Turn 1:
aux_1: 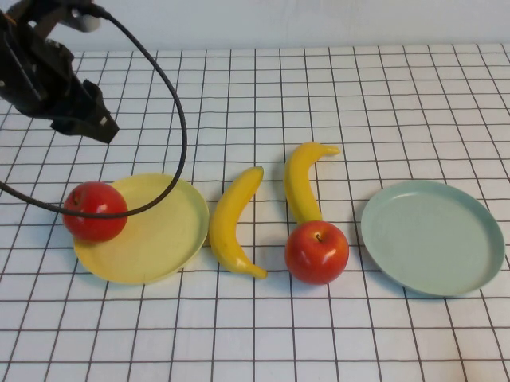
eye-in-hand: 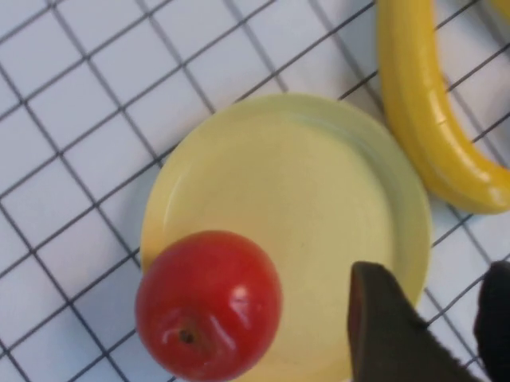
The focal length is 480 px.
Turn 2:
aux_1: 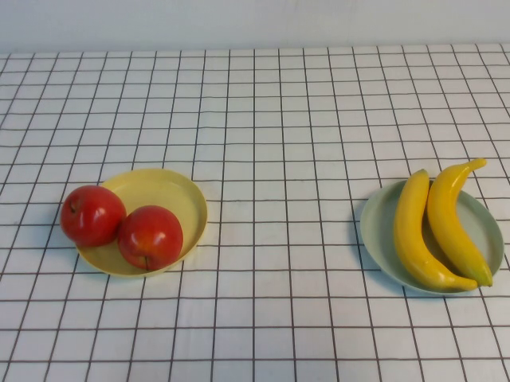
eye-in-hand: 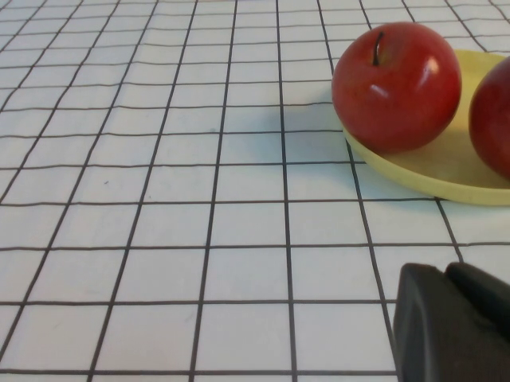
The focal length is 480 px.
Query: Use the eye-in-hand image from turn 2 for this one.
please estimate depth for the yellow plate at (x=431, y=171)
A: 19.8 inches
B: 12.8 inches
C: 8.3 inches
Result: B
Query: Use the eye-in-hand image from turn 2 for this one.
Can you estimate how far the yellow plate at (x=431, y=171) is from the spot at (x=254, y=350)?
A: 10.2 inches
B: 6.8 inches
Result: B
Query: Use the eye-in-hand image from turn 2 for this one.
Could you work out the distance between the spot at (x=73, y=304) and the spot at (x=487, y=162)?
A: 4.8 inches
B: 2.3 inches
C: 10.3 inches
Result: C
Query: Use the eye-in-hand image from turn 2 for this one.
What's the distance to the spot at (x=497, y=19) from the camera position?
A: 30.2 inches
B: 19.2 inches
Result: B
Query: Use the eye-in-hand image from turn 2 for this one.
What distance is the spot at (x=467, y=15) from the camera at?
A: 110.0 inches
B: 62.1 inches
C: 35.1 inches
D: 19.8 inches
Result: D
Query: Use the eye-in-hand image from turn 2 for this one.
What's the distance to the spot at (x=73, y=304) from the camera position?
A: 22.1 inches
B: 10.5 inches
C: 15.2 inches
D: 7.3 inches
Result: B
